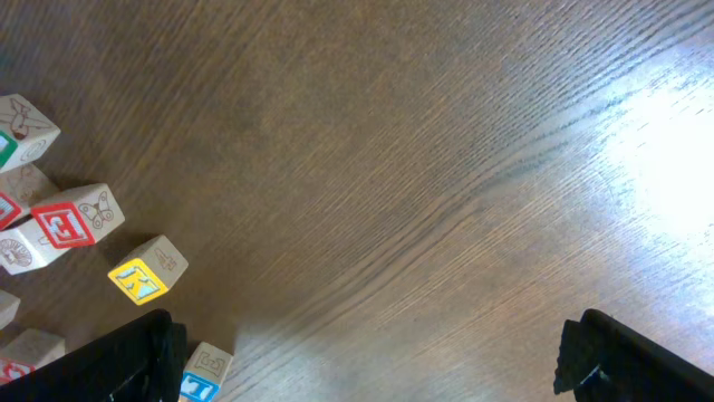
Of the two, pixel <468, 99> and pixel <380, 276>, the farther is pixel <380, 276>.
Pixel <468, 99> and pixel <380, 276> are 13 centimetres apart.
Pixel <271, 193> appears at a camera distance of 24 centimetres.
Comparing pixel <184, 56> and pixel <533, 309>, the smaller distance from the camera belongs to pixel <184, 56>.
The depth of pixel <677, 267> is 25 centimetres.
